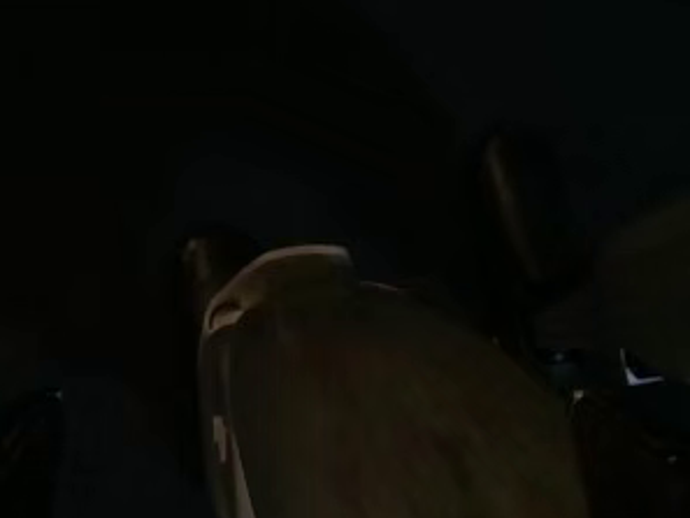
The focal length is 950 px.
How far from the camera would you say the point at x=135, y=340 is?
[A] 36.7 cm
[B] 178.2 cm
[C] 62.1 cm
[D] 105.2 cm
C
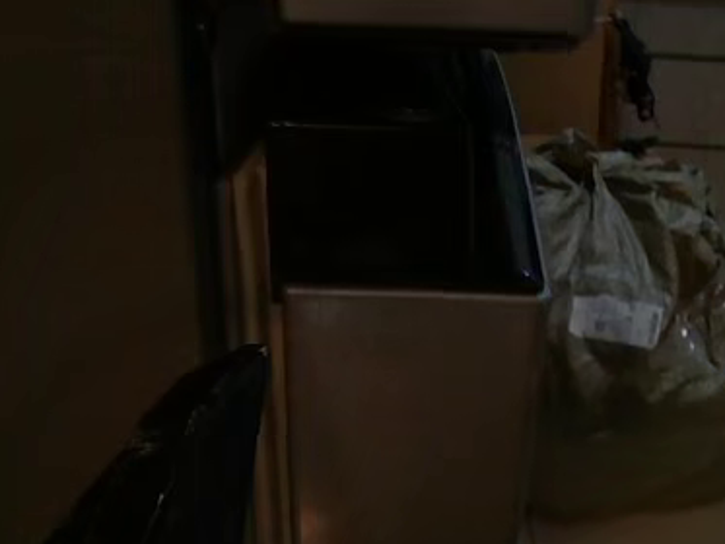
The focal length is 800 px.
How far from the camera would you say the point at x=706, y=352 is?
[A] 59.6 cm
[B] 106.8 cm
B
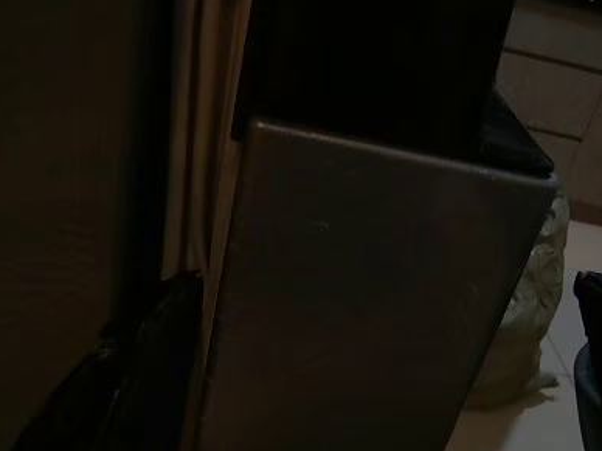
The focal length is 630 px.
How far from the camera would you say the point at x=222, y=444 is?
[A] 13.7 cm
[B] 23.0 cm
A
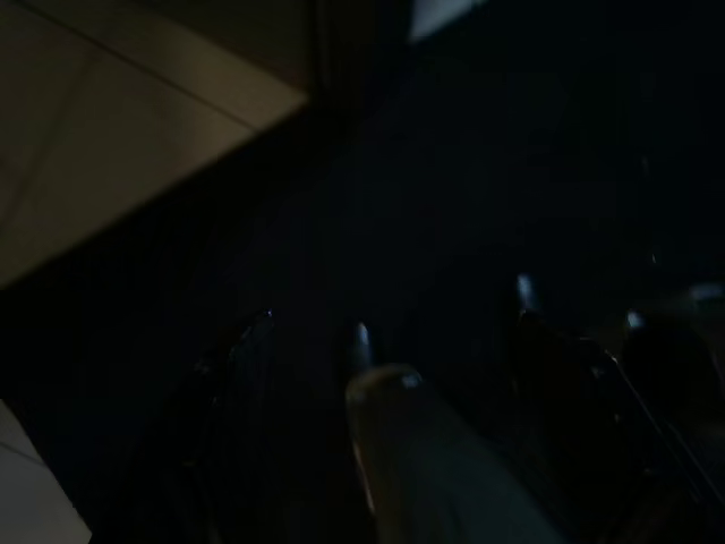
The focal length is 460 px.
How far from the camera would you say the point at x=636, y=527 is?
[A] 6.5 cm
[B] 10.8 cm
A
